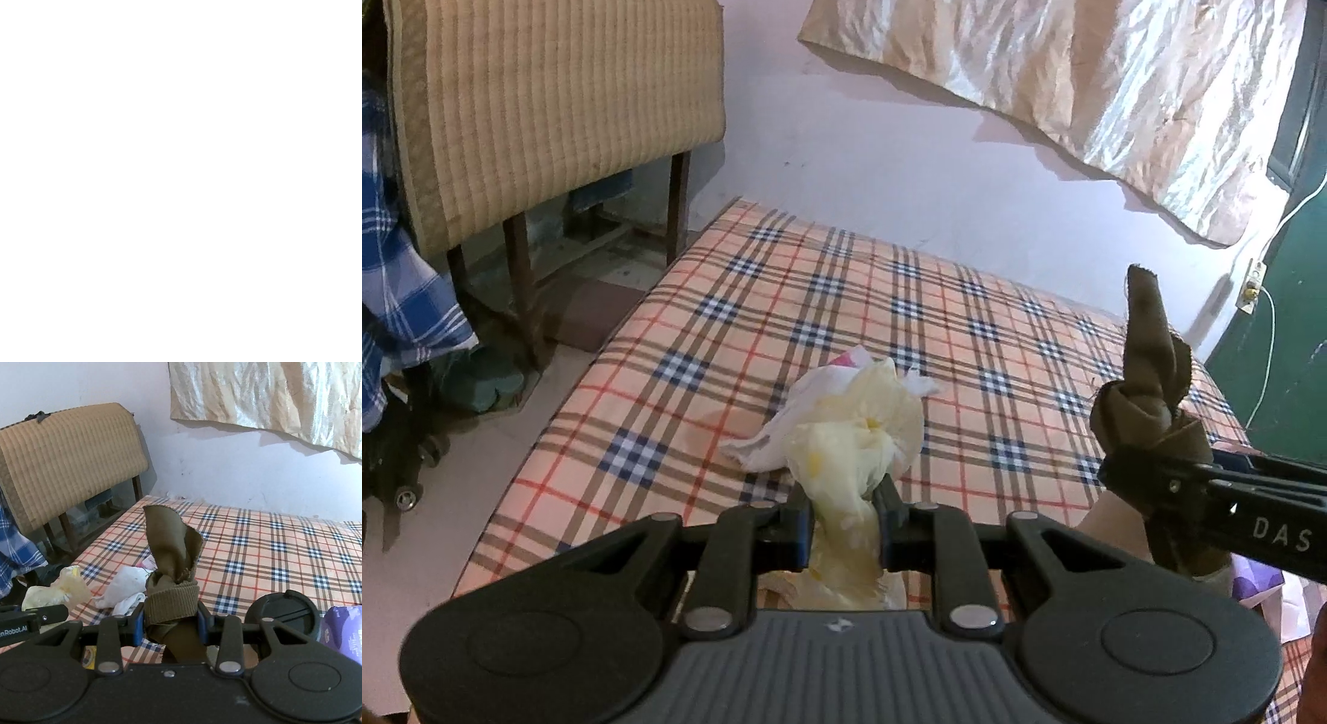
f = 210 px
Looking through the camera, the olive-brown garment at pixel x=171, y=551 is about 14.1 centimeters away.
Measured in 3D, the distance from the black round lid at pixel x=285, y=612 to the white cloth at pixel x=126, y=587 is 24.2 centimeters.
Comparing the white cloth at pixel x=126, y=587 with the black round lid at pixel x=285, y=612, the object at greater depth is the white cloth.
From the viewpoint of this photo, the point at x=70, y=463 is 74.7 centimeters away.
